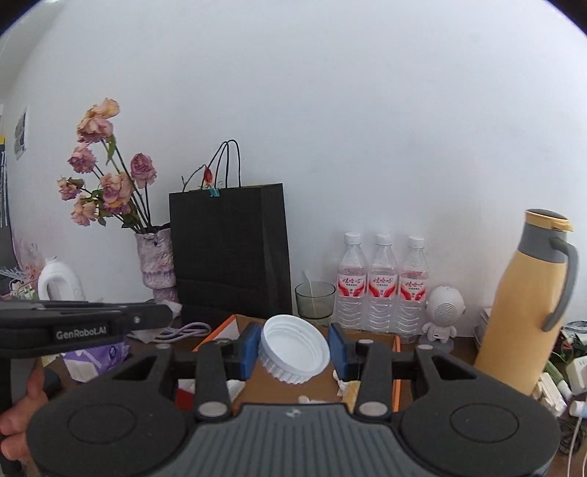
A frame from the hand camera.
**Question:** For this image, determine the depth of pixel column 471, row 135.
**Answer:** 40.7 cm

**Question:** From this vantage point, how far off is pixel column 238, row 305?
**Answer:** 56.3 cm

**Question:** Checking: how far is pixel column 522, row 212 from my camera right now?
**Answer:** 41.2 cm

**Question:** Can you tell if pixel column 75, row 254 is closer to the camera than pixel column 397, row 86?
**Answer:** no

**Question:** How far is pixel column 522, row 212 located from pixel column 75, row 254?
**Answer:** 155.4 cm

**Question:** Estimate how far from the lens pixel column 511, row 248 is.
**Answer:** 44.2 cm

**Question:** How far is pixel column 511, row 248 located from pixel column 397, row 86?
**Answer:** 40.8 cm

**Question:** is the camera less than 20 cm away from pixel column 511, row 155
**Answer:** no

